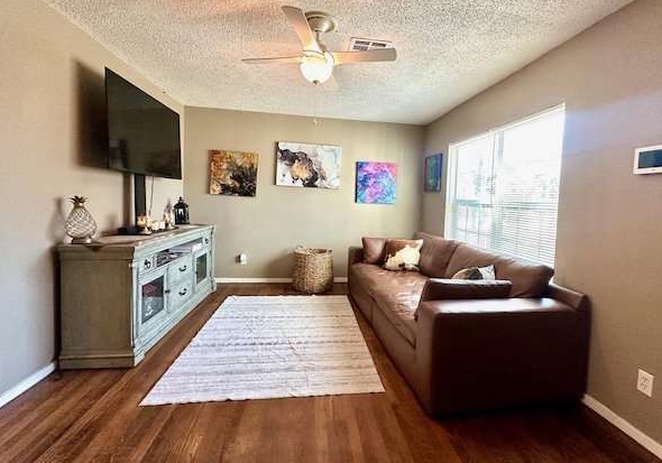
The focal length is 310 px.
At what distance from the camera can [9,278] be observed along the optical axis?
1765mm

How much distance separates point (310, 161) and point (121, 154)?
98.4 inches

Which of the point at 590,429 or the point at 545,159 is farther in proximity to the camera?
the point at 545,159

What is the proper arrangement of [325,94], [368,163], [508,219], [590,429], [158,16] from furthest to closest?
[368,163], [325,94], [508,219], [158,16], [590,429]

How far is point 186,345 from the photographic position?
2540 millimetres

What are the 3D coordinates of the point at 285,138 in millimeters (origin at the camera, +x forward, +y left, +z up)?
(4439, 658, 1344)

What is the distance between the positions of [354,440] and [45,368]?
2.09 m

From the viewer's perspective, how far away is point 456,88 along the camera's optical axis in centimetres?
326

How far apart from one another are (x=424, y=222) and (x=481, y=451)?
11.5 ft

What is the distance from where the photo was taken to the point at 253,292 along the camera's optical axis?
4.07 metres

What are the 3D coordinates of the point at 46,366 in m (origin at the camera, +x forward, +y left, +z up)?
(2.05, 1.92, -0.91)

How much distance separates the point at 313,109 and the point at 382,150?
1.23m

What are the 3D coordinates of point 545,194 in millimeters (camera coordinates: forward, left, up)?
(2528, -1726, 299)

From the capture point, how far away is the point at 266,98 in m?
3.75

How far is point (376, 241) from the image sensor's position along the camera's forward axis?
3.97m

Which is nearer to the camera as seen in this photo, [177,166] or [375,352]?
[375,352]

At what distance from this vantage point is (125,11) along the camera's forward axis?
207 centimetres

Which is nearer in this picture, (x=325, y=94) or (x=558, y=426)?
(x=558, y=426)

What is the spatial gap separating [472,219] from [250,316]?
2.73 meters

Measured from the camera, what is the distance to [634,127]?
5.89ft

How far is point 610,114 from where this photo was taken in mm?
1930

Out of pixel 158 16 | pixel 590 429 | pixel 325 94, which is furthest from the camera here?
pixel 325 94

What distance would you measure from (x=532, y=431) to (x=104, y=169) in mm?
3554
